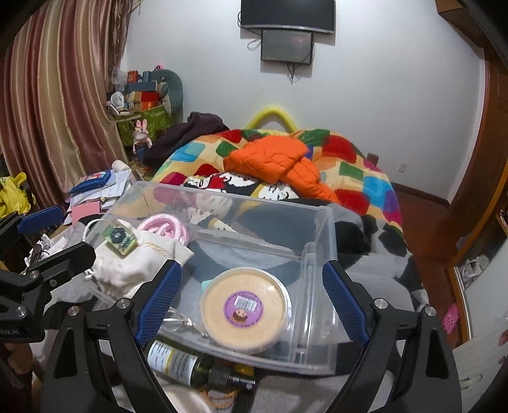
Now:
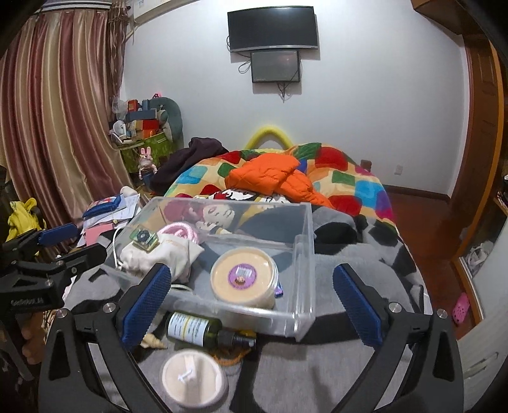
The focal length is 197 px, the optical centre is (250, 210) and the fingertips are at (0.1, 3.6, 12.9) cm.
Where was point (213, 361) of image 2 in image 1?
[203, 400]
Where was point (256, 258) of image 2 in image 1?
[263, 285]
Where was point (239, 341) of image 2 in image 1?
[235, 381]
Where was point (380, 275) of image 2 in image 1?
[389, 290]
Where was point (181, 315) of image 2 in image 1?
[163, 346]
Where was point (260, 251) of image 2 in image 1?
[267, 274]
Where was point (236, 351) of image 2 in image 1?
[229, 388]
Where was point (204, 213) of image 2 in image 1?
[197, 200]
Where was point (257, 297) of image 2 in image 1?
[262, 342]
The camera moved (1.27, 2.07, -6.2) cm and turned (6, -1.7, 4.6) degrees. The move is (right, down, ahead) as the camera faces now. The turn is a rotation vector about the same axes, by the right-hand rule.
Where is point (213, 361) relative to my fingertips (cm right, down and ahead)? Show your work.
Same point in image 1: (203, 400)
Lens distortion: too large to triangulate
Depth by eye ≈ 14.2 cm
Right of the camera ≈ -3.4 cm
Down from the camera ≈ 14.2 cm
Offset = (right, down, depth) - fingertips = (-3.4, 14.2, 14.2) - (0.1, 3.6, 12.9) = (-3.5, 10.6, 1.3) cm
Between the fingers? no
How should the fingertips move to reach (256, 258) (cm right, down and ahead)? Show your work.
Same point in image 1: (263, 285)
Lens distortion: small
Without the rotation = (263, 285) rotated by (-6, 1.7, -4.6) degrees = (277, 308)
Shift in y = 308 - 258 = 50 px
Pixels from centre = 308 - 210 = 98 px
Depth = (focal length * move down - pixels from centre * move ahead) / shift = (197 * 2.07 - 98 * (-6.2)) / 50 = (407.79 - (-607.6)) / 50 = 1015.39 / 50 = 20.3 cm
Right of the camera ≈ 0.7 cm
Down from the camera ≈ 5.1 cm
Offset = (right, down, depth) - fingertips = (0.7, 5.1, 20.3) - (0.1, 3.6, 12.9) = (0.6, 1.5, 7.4) cm
Between the fingers? no
